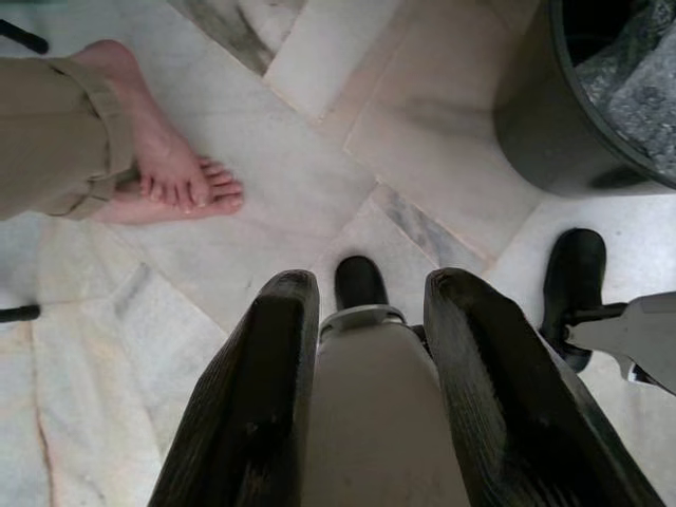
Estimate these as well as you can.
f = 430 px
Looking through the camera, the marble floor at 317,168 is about 64.5 centimetres away.
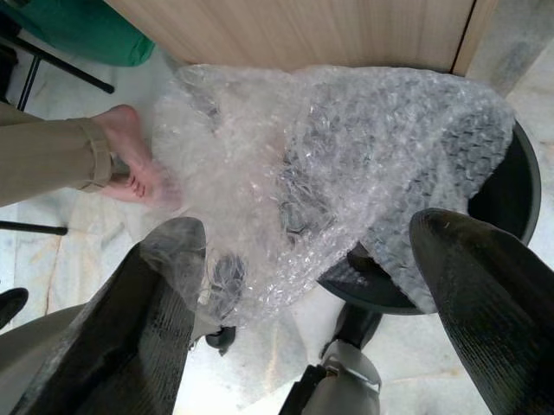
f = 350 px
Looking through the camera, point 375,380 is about 38.3 centimetres away.
